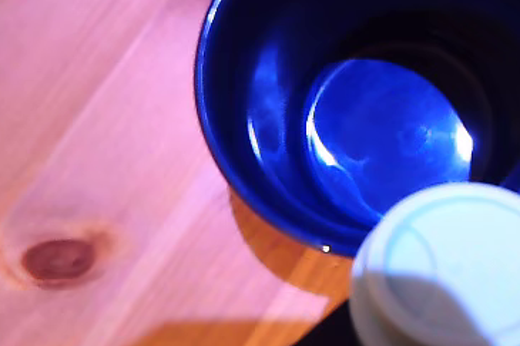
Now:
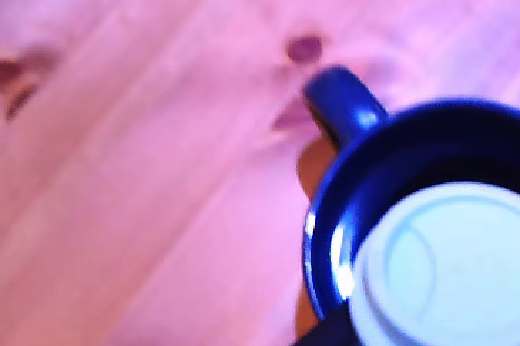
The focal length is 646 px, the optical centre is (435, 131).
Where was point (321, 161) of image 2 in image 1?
hidden
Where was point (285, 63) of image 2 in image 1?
out of view
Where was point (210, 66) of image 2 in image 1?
out of view
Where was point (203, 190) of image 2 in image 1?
[115, 40]
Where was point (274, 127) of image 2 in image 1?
out of view
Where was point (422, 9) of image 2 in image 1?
out of view
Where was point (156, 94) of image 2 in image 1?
out of view
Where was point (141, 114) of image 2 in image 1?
out of view
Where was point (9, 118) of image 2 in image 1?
out of view
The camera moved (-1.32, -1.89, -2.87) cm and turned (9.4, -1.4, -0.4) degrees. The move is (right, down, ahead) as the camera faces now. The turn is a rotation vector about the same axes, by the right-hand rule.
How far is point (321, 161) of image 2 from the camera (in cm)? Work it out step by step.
In image 1: hidden, so can't triangulate
Depth ≈ 27.1 cm
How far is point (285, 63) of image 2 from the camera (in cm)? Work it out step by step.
In image 1: out of view, so can't triangulate
Depth ≈ 28.5 cm
